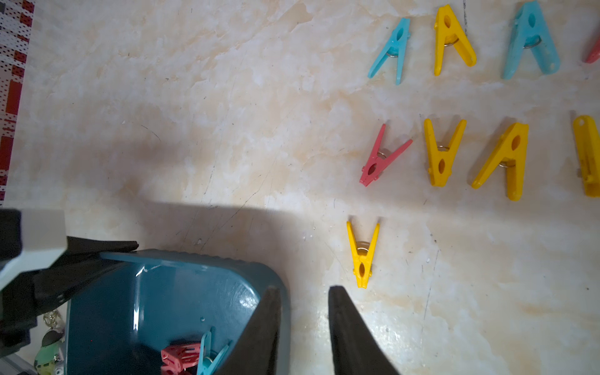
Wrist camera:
- Were the photo printed and hung upside down on a wall, which of the yellow clothespin at 509,154 or the blue clothespin at 530,35 would be seen nearer the floor?
= the blue clothespin
- Seen from the wrist camera, if the gripper carried a box over to the blue clothespin at 530,35, which way would the gripper move, left or right?
= right
